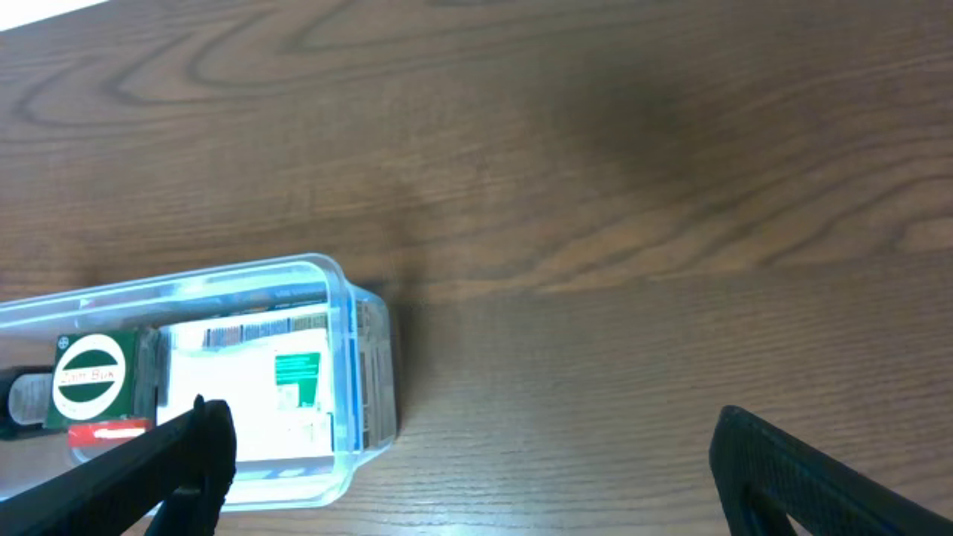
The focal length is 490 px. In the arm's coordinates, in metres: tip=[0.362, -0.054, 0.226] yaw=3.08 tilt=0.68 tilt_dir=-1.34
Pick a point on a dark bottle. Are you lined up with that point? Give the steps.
Dark bottle: at (24, 380)
Going straight down, the gripper lands at: (554, 393)
Offset right in the image ≈ -0.372 m
Offset up in the image ≈ 0.004 m
Image right, in the arm's axes = (cos(yaw), sin(yaw)) = (cos(3.08), sin(3.08)) = (-0.998, 0.062)
Image up, in the arm's axes = (-sin(yaw), cos(yaw)) = (-0.062, -0.998)
Move = offset right × image right + offset up × image up = -0.372 × (-0.998, 0.062) + 0.004 × (-0.062, -0.998) = (0.371, -0.027) m
New position = tip + move = (0.362, -0.054) + (0.371, -0.027) = (0.733, -0.081) m
Distance to move = √(0.371² + (-0.027)²) = 0.372 m
Lined up (within 0.02 m)? 0.372 ≥ 0.02, so no
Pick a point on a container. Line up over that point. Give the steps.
Container: at (303, 481)
Going straight down, the gripper lands at: (554, 393)
Offset right in the image ≈ -0.141 m
Offset up in the image ≈ -0.050 m
Image right, in the arm's axes = (cos(yaw), sin(yaw)) = (cos(3.08), sin(3.08)) = (-0.998, 0.062)
Image up, in the arm's axes = (-sin(yaw), cos(yaw)) = (-0.062, -0.998)
Move = offset right × image right + offset up × image up = -0.141 × (-0.998, 0.062) + (-0.050) × (-0.062, -0.998) = (0.144, 0.041) m
New position = tip + move = (0.362, -0.054) + (0.144, 0.041) = (0.506, -0.013) m
Distance to move = √(0.144² + 0.041²) = 0.150 m
Lined up before the move (within 0.02 m)? 0.150 ≥ 0.02, so no
